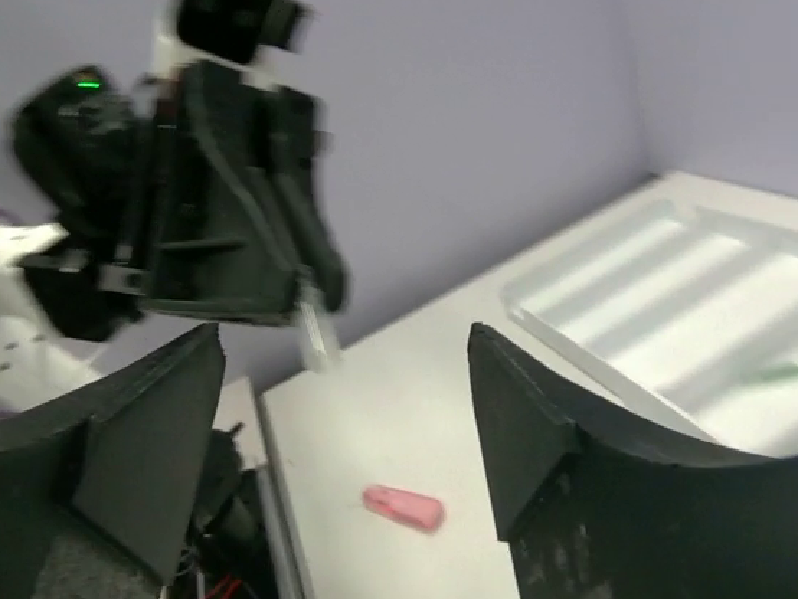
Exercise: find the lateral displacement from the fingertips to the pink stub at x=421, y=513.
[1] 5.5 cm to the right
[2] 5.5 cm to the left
1
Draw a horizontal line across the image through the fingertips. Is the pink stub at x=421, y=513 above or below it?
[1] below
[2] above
1
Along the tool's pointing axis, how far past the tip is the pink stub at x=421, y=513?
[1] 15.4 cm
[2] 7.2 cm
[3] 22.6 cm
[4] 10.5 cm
2
